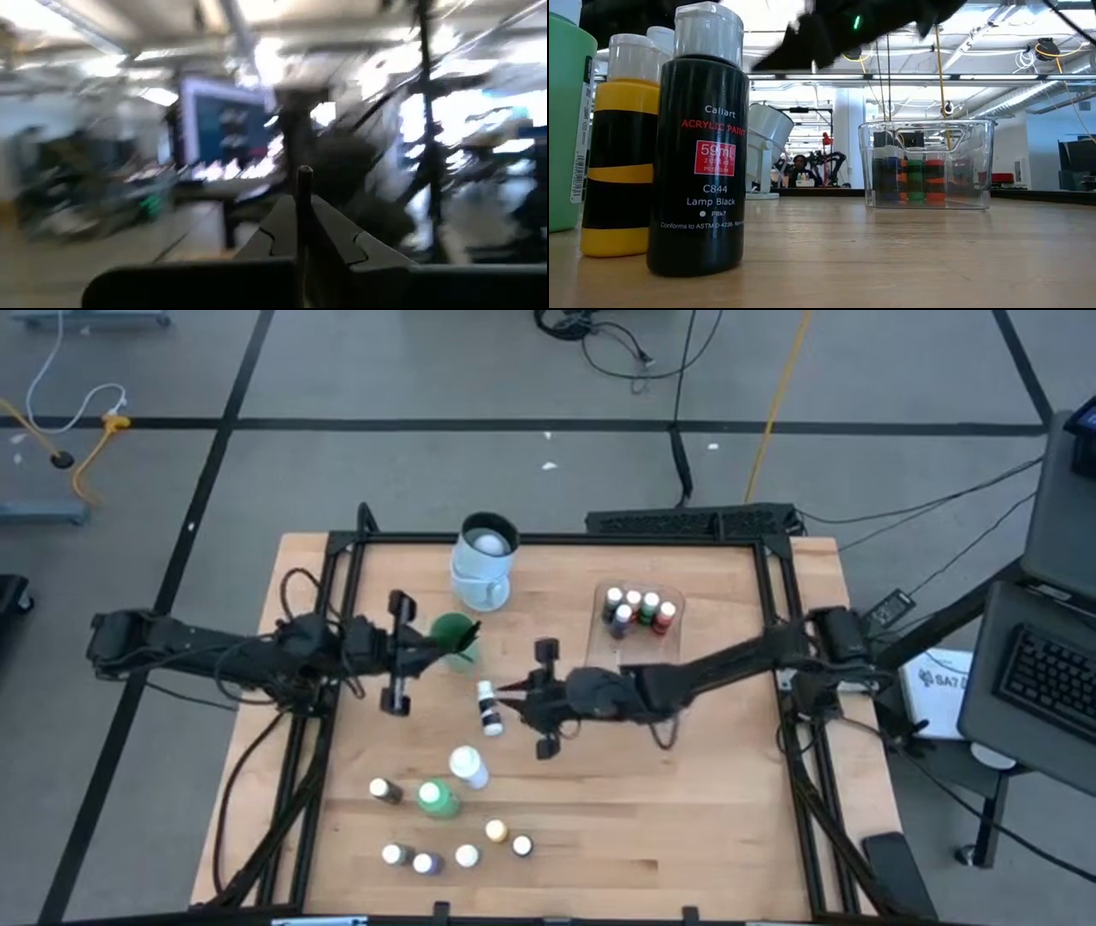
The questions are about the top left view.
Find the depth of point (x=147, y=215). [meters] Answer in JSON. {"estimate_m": 4.339}
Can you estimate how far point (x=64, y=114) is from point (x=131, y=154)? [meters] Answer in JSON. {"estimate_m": 1.100}
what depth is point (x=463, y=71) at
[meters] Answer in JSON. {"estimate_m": 3.509}
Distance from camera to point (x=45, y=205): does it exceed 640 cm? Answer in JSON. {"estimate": false}
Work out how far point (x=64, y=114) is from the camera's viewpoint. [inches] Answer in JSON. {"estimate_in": 160.2}
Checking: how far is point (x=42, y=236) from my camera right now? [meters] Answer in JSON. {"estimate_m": 3.934}
